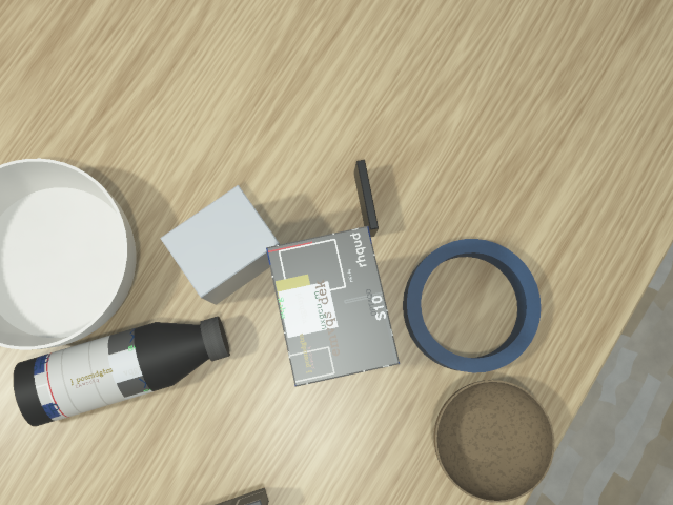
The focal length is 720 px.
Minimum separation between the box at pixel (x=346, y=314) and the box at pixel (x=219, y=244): 1.3 cm
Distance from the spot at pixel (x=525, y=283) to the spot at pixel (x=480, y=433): 11.5 cm
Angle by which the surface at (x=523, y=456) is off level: 46 deg
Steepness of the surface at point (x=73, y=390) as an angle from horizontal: 19 deg
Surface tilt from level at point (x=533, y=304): 0 deg
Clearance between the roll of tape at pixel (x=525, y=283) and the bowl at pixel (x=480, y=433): 0.6 cm
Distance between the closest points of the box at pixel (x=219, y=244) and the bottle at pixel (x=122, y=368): 1.0 cm
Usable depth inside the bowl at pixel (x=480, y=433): 3.5 cm
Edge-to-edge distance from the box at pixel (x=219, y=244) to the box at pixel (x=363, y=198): 6.5 cm
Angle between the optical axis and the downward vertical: 8 deg
